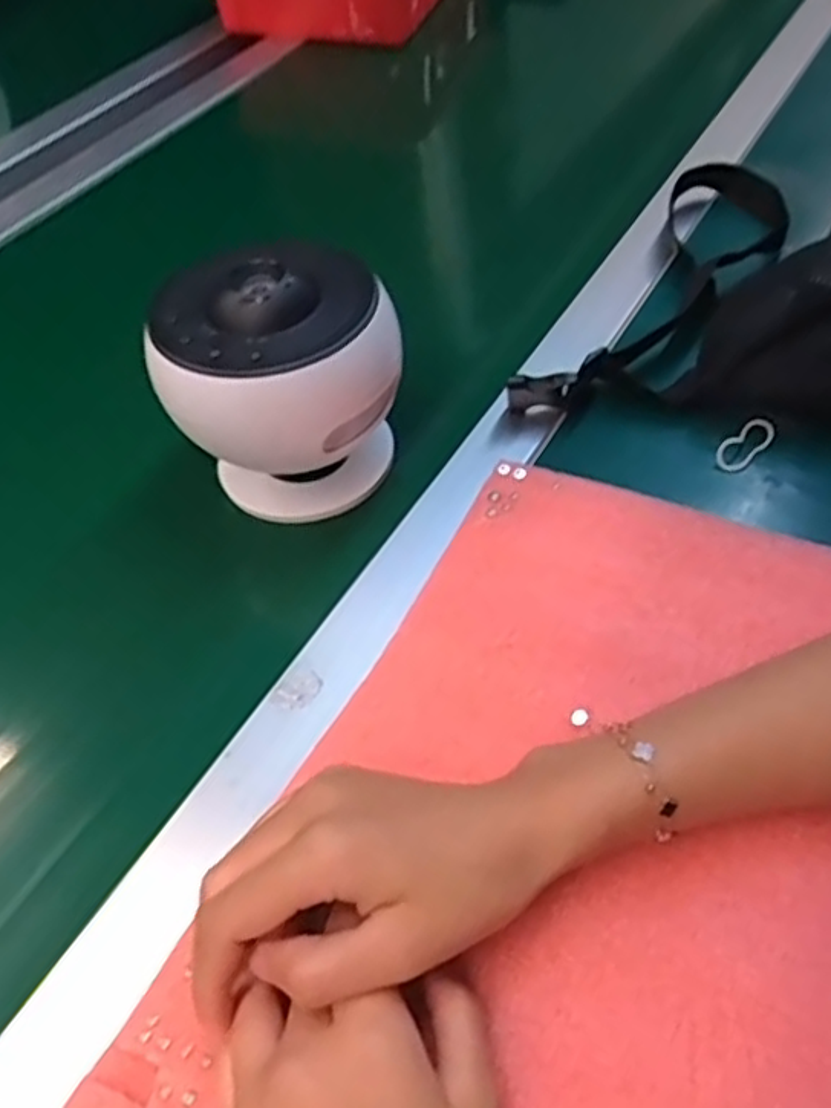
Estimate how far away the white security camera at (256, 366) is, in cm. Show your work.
Edge pixels: (274, 243), (272, 522)
Real span ≈ 14.0 cm
Span in pixels = √((274 - 272)² + (522 - 243)²) = 279 px
Focal length ≈ 890 px
Depth = focal length × real span / span in pixels = 890 × 14.0 / 279 = 44.7 cm
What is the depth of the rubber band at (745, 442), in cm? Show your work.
Edge pixels: (718, 469), (770, 420)
Real span ≈ 3.9 cm
Span in pixels = √((770 - 718)² + (469 - 420)²) = 71 px
Depth = focal length × real span / span in pixels = 890 × 3.9 / 71 = 48.9 cm
